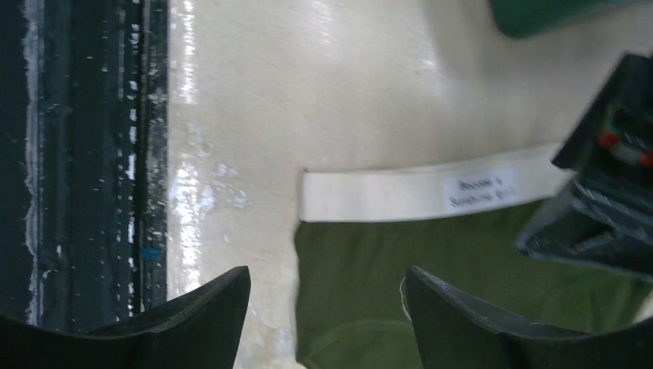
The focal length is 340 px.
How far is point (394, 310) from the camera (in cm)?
26.7
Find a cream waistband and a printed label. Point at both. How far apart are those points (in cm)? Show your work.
Cream waistband: pixel (504, 180), depth: about 27.2 cm
Printed label: pixel (481, 191), depth: about 27.0 cm
Offset in the image plane: about 2.2 cm
Depth offset = 27.2 - 27.0 = 0.2 cm
Straight-line distance = sqrt(offset in the image plane^2 + depth offset^2) = sqrt(2.2^2 + 0.2^2) = 2.2 cm
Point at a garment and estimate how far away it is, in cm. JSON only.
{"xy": [359, 250], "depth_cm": 26.0}
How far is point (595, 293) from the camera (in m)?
0.288
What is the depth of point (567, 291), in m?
0.284
